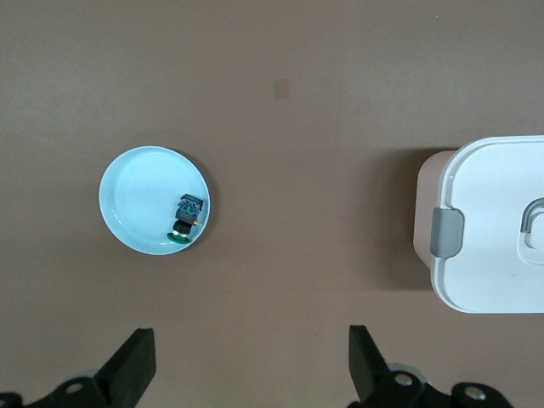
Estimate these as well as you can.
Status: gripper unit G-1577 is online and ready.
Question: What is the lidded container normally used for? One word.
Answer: Storage

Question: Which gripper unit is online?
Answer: The gripper unit online is G-1577.

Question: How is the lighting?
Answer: The lighting is soft and fairly even, with gentle shadows beside the objects.

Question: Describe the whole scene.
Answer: A plain brownish surface is seen from above, with a light blue plate on the left holding a small dark object with a green part. On the right is a container with a white lid and grey latches, partly cut off by the frame. Two black gripper fingers reach in from the bottom edge.

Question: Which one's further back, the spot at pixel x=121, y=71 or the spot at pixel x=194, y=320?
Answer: It would be the spot at pixel x=194, y=320.

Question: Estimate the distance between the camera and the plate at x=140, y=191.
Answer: 558 millimeters.

